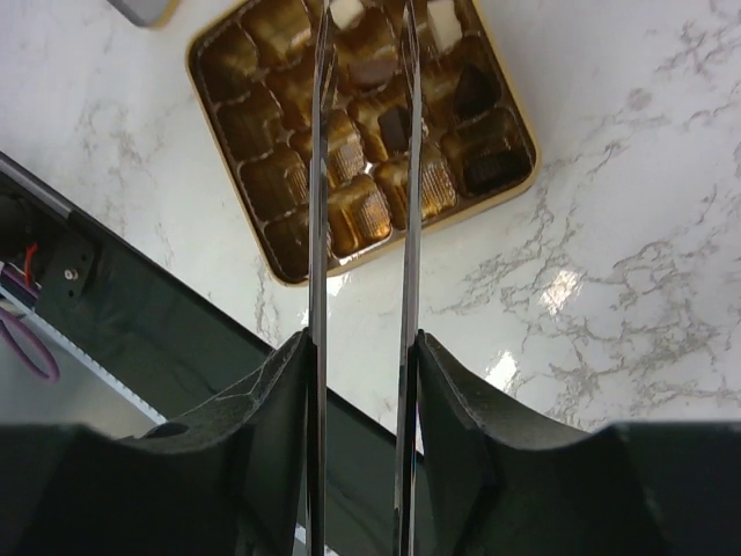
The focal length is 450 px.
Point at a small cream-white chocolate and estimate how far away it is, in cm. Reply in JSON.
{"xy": [448, 37], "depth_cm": 27.2}
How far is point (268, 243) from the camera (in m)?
0.30
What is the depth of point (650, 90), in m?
0.27
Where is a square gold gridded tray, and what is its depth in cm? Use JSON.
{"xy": [266, 107], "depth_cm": 31.3}
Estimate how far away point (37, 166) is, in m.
0.43
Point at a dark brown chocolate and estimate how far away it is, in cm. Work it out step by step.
Pixel: (477, 95)
Opposite edges: (457, 84), (489, 107)
Apparent size = √((489 − 457)² + (107 − 84)²) = 39 px
True size ≈ 2.4 cm
Distance = focal length × true size / apparent size = 450 × 2.4 / 39 = 27.7 cm
